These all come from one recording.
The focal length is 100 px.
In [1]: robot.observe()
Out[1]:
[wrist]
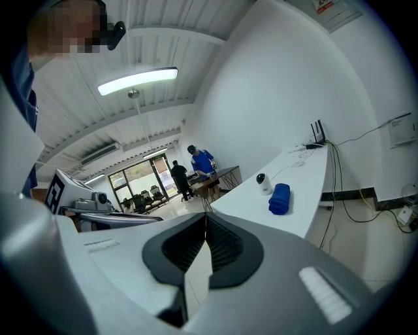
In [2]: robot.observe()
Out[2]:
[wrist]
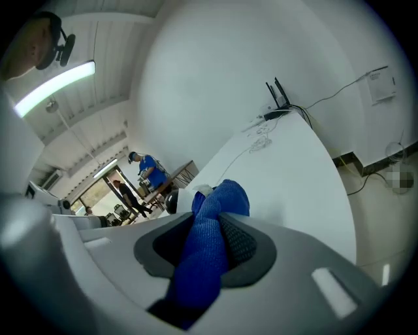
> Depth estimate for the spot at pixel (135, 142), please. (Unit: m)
The spot at pixel (135, 142) sits about 2.7 m away.
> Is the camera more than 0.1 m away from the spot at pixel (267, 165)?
yes
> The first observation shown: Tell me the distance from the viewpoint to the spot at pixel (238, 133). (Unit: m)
Maybe 1.7 m.
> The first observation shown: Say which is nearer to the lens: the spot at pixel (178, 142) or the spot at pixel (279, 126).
The closer one is the spot at pixel (279, 126).
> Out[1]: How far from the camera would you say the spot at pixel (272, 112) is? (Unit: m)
The depth is 1.0 m.
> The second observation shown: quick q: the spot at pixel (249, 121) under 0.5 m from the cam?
no
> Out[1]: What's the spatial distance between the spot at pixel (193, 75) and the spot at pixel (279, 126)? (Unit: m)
1.9 m or so.
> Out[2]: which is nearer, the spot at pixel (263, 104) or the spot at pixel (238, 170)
the spot at pixel (238, 170)
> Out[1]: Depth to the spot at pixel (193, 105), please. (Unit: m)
I'd estimate 2.5 m.
